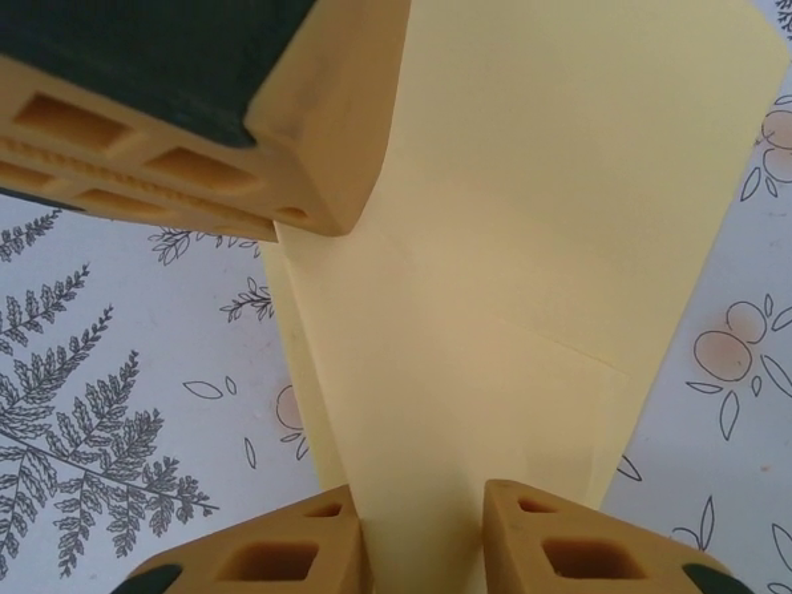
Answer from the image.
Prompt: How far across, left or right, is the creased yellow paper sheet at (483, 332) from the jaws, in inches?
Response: Right: 0.4 in

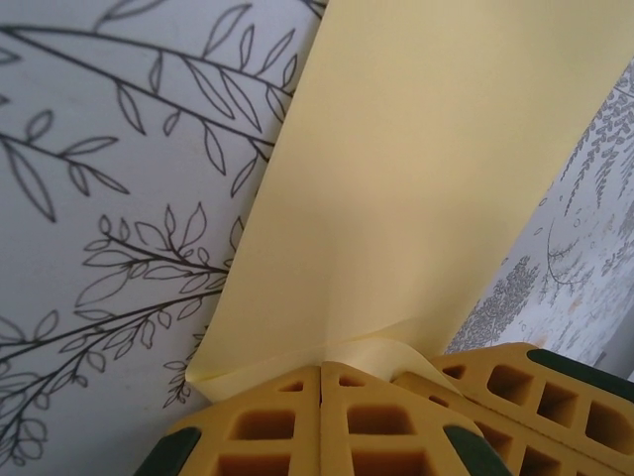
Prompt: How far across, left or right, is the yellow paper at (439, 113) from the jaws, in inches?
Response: Right: 0.9 in

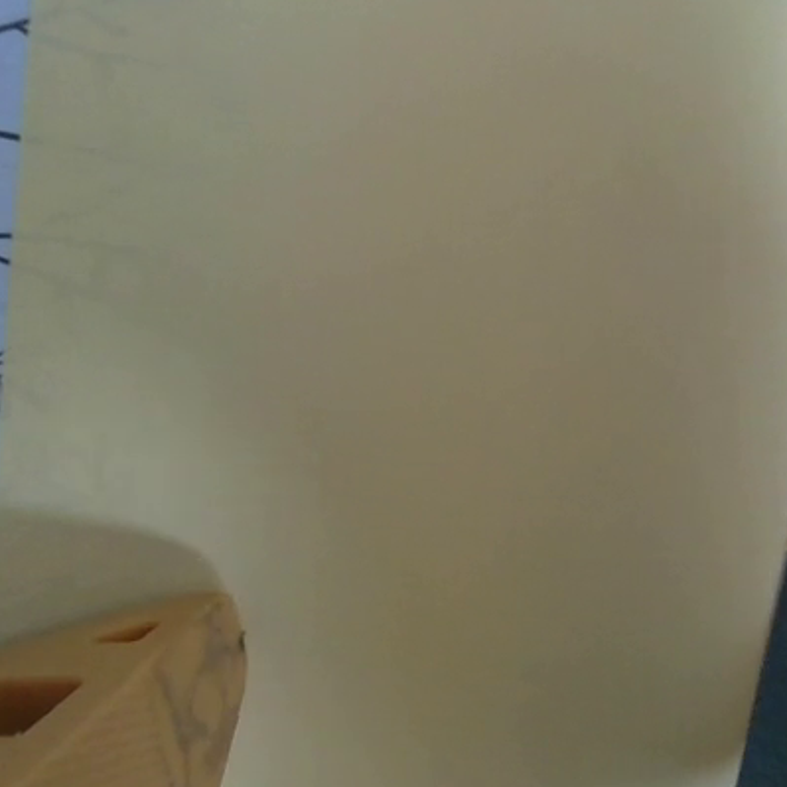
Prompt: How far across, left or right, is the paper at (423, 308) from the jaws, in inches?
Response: Left: 0.5 in

